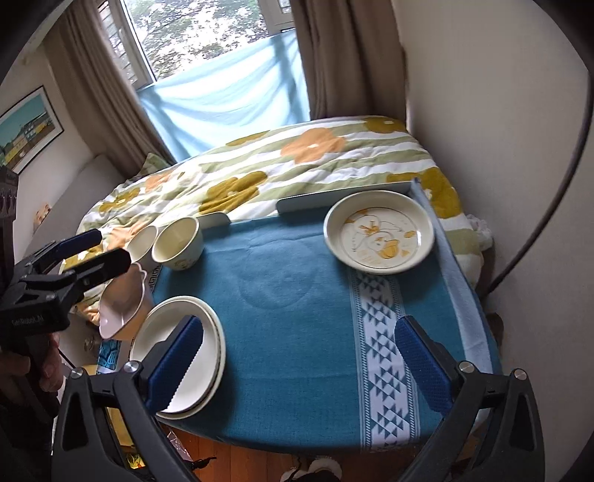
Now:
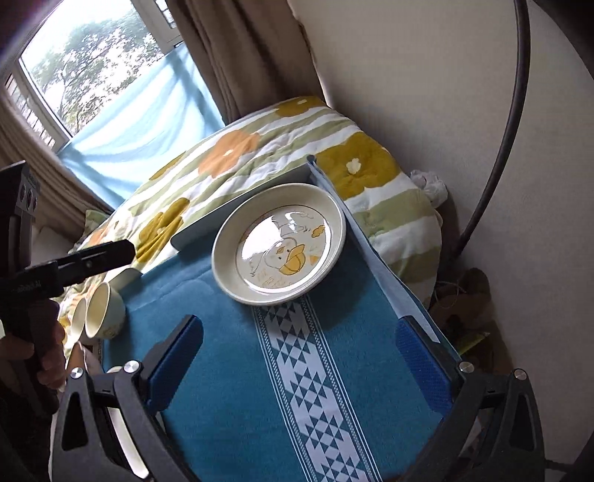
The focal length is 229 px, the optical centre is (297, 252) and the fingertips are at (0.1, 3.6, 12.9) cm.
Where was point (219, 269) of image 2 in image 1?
[329, 237]
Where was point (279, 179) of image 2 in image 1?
[384, 186]
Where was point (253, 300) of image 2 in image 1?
[356, 267]
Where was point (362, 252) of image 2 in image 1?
[440, 259]
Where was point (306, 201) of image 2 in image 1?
[403, 209]
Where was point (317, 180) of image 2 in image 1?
[416, 197]
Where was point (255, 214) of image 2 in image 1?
[360, 206]
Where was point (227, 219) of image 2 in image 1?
[337, 202]
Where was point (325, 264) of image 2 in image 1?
[413, 259]
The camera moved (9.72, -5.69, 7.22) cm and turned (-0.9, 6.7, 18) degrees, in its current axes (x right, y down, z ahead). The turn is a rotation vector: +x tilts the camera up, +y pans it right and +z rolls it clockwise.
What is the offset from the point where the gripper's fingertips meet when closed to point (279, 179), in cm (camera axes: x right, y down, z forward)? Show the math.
Same point in image 1: (384, 186)
Lens distortion: too large to triangulate
Depth by eye ≈ 32.0 cm
Right of the camera ≈ -2.6 cm
Down from the camera ≈ -10.7 cm
Offset = (right, down, depth) - fingertips = (-2.6, -10.7, 32.0) - (0.1, 3.6, 12.9) = (-2.7, -14.3, 19.1) cm
Would the fingertips close on that exact spot? no
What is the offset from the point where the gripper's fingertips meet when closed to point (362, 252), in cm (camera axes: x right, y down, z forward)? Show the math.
Same point in image 1: (440, 259)
Lens distortion: too large to triangulate
Depth by eye ≈ 24.7 cm
Right of the camera ≈ 7.2 cm
Down from the camera ≈ -0.1 cm
Offset = (right, down, depth) - fingertips = (7.2, -0.1, 24.7) - (0.1, 3.6, 12.9) = (7.1, -3.7, 11.8) cm
Would the fingertips close on that exact spot? no
